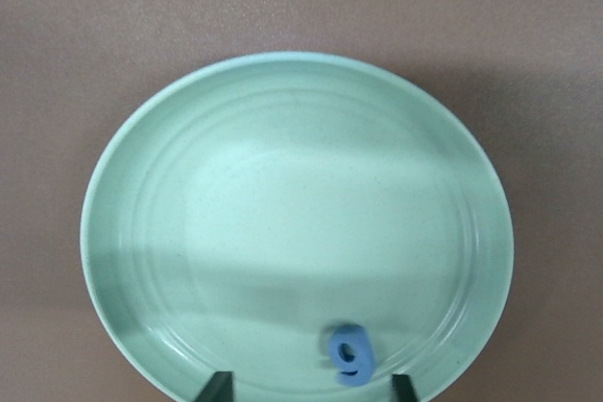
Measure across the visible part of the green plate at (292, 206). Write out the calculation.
True size ≈ 19.3 cm
Opposite edges: (98, 163), (495, 323)
Apparent size = √((495 − 98)² + (323 − 163)²) = 428 px
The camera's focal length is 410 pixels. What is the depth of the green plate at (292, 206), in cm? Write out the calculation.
Depth = focal length × true size ÷ apparent size = 410 × 19.3 ÷ 428 = 18.5 cm
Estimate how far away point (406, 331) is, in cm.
22.4
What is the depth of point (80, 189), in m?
0.195
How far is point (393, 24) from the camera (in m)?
0.168
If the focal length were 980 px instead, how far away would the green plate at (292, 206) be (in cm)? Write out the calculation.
Depth = focal length × true size ÷ apparent size = 980 × 19.3 ÷ 428 = 44.2 cm
